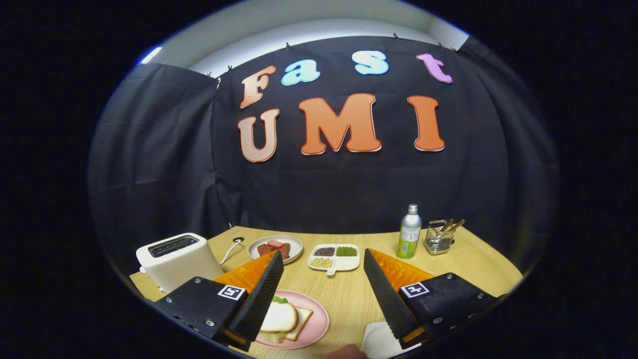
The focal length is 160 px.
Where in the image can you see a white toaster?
(176, 259)

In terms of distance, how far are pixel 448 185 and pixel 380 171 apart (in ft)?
1.196

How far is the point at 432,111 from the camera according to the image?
1.909 ft

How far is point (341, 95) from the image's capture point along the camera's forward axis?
691 millimetres

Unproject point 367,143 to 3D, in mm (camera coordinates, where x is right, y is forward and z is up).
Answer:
(195, 701, 222)

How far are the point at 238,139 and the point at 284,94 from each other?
44.3 cm

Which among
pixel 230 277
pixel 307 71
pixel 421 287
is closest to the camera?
pixel 421 287

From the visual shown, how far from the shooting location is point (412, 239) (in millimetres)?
404

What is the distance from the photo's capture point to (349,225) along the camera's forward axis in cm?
79.8

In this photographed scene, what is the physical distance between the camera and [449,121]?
0.566 m

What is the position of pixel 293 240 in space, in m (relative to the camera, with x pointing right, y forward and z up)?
(-0.125, 0.621, -0.251)

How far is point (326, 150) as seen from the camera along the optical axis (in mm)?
767

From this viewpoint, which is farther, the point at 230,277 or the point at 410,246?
the point at 410,246

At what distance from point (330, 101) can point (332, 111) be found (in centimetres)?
6.8

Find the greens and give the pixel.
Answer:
[279, 299]

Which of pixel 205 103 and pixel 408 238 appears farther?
pixel 205 103

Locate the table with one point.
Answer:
(348, 299)

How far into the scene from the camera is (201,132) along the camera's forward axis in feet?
2.959

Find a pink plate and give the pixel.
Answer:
[319, 324]

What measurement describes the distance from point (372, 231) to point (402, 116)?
2.136 ft

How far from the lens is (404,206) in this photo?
27.71 inches
